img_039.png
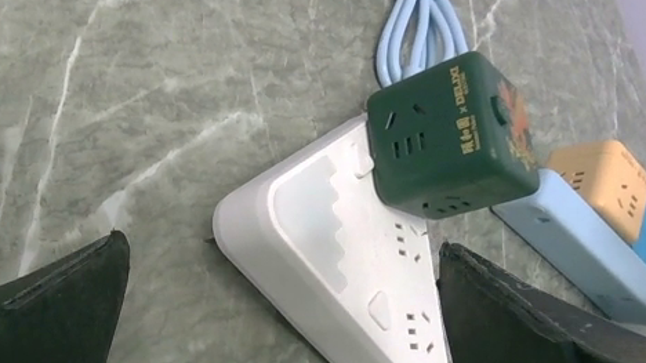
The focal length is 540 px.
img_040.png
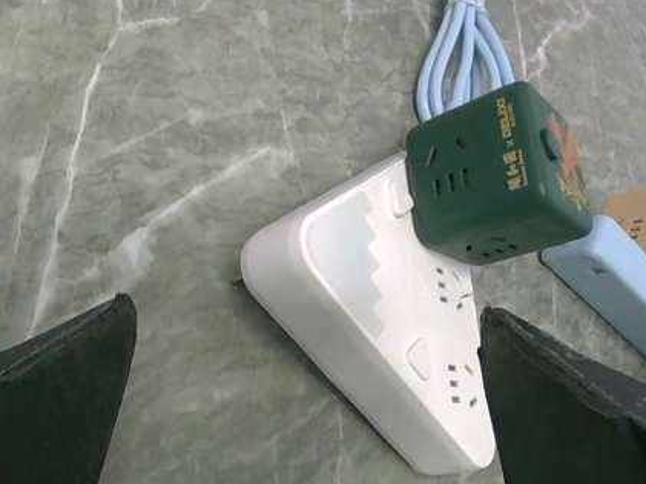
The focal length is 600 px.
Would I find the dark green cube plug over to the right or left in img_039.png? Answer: right
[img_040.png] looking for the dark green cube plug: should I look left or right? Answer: right
